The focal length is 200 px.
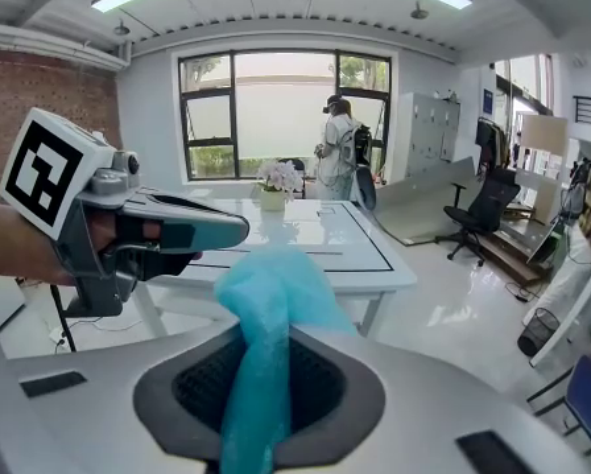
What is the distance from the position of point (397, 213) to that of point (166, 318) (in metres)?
2.789

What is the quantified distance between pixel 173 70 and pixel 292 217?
3.445 meters

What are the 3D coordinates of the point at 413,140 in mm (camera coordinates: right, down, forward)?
(1747, -1355, 2544)

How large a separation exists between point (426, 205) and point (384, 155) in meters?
1.284

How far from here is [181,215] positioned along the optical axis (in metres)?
0.126

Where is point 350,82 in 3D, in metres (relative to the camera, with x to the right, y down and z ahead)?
(0.970, -2.490, 2.726)

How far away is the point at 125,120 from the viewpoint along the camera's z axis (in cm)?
235.5

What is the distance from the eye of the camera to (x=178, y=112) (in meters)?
2.560

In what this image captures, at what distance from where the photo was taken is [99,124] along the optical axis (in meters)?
1.910

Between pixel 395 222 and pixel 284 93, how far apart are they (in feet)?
8.428

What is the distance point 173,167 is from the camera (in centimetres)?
287.4

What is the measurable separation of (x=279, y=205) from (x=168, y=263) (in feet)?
2.087

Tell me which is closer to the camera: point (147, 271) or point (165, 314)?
point (147, 271)

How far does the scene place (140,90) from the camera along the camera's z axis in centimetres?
218.0

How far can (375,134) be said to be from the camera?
3.185m

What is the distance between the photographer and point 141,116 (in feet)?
7.850

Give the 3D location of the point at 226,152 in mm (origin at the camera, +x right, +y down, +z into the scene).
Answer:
(-1166, -1453, 3096)

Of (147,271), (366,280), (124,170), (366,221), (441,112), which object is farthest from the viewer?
(441,112)

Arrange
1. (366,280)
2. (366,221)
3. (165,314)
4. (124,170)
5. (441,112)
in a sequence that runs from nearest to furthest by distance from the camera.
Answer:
(124,170) < (366,280) < (366,221) < (165,314) < (441,112)

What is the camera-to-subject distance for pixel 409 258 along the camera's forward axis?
1996 millimetres

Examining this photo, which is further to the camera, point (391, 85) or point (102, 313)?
point (391, 85)

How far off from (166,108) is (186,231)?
3645 millimetres

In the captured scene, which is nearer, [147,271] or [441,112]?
[147,271]
